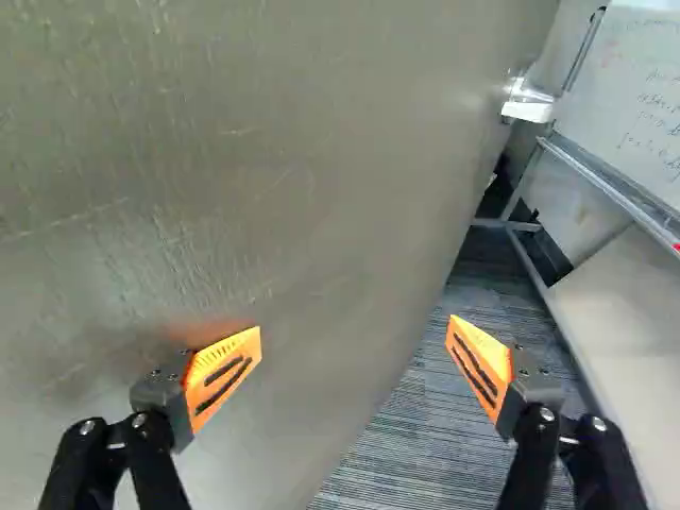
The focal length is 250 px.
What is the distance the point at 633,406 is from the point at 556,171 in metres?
1.461

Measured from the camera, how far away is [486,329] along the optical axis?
122.0 centimetres

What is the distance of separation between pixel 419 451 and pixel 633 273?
106.2 cm

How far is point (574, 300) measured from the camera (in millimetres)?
1194

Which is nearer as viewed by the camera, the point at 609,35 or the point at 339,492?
the point at 339,492

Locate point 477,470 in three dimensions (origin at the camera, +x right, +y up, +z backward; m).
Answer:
(0.422, -0.674, -0.822)

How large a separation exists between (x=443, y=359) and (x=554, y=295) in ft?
2.410

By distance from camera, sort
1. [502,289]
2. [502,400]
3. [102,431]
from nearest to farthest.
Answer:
[102,431], [502,400], [502,289]

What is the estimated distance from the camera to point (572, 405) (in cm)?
97.8

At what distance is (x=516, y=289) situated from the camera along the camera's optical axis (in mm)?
1427

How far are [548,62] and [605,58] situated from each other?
1150mm

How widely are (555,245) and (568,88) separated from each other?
2.897 ft

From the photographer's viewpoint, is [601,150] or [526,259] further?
[526,259]

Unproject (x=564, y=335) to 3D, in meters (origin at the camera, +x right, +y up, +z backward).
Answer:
(0.984, -0.317, -1.143)

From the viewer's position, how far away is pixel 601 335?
102.9 centimetres

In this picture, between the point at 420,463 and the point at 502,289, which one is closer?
the point at 420,463

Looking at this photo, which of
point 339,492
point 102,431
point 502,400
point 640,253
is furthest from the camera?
point 640,253

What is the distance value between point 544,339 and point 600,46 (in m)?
1.334

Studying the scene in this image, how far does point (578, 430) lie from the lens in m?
0.100

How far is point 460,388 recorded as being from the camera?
1012 mm

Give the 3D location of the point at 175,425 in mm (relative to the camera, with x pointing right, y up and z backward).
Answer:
(-73, -67, -105)

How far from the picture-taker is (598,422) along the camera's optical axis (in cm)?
10.1

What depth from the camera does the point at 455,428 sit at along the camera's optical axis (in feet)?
2.975
